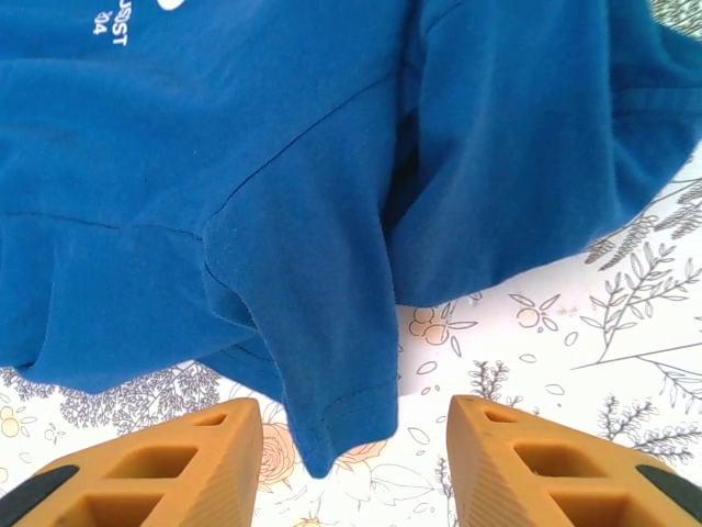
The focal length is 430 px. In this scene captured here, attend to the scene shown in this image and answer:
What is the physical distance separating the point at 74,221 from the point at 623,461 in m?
0.192

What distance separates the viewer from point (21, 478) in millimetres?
217

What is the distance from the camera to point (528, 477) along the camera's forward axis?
0.062 m

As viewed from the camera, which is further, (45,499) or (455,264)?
(455,264)

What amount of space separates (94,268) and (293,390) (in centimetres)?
9.5

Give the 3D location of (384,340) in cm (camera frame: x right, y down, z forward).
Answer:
(1.2, 2.8, 15.7)

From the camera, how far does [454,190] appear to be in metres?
0.137

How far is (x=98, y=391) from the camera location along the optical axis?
0.198 m

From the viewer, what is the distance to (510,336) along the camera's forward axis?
0.569ft

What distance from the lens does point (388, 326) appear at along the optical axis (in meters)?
0.155

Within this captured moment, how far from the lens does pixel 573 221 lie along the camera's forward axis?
5.74 inches

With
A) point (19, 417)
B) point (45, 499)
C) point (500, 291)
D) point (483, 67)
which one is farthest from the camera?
point (19, 417)

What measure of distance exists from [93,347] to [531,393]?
0.178 m

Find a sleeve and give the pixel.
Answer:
[329, 362]

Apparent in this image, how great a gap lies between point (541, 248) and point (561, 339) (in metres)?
0.042

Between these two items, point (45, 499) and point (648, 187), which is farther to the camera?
point (648, 187)

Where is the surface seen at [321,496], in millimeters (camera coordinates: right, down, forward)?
(-13, 100, 184)

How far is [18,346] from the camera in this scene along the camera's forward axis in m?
0.194
